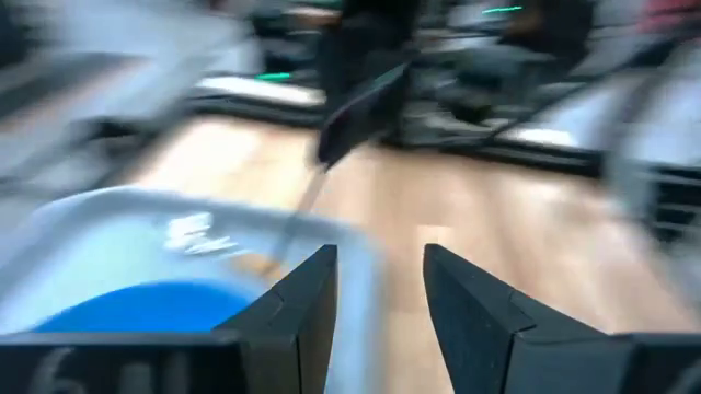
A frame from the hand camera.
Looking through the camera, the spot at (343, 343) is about 32.5 cm away.
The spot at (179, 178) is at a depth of 48.7 cm.
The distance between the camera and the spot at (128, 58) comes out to 310.8 cm.
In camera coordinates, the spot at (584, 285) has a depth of 42.6 cm.
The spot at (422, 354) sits 32.8 cm from the camera.
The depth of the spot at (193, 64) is 319.3 cm.
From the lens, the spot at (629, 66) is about 53.7 cm away.
